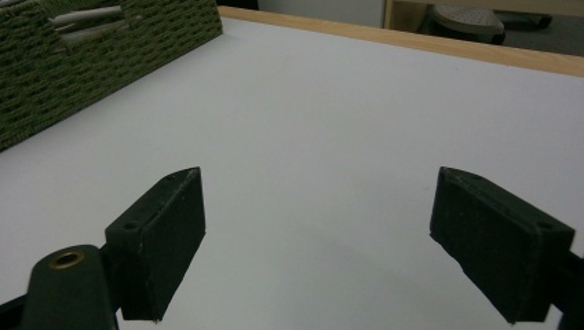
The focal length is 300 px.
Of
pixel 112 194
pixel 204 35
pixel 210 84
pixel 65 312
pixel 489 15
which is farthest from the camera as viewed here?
pixel 489 15

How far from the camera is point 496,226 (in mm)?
74

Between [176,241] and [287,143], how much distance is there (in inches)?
8.38

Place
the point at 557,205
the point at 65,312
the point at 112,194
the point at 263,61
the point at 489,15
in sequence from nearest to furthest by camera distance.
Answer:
the point at 65,312 → the point at 557,205 → the point at 112,194 → the point at 263,61 → the point at 489,15

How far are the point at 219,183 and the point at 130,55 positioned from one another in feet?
0.88

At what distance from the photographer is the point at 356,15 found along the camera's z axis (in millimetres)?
1436

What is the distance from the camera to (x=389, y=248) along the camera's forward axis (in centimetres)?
20.0

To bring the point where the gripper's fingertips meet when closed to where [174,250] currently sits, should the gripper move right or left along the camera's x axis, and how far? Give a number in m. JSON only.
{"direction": "left", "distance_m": 0.040}

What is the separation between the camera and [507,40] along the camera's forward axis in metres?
1.53

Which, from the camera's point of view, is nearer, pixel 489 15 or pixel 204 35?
pixel 204 35

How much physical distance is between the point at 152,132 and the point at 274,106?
0.14m

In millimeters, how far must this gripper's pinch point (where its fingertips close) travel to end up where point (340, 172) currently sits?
145

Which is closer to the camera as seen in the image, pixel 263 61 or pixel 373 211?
pixel 373 211

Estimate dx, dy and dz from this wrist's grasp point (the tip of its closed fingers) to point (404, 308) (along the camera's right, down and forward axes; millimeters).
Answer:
(56, 77, 60)

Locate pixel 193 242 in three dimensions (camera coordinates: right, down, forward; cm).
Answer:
(-3.0, 2.4, 9.1)

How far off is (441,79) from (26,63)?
45.7cm

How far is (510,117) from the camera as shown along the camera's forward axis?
0.28m

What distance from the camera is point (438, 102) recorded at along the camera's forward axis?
305mm

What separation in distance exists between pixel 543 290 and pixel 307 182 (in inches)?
7.42

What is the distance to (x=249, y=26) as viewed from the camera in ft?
1.70

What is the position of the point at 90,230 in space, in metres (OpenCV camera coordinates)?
(-0.162, 0.053, 0.240)

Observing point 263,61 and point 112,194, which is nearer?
point 112,194

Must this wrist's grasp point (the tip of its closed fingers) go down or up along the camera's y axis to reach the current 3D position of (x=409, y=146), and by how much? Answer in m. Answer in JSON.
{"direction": "up", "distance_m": 0.023}

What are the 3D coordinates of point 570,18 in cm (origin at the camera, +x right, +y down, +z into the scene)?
(150.7, -79.0, 161.4)

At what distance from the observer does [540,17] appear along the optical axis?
157.1cm

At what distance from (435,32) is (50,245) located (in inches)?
76.87

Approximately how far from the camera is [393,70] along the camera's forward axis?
14.16 inches
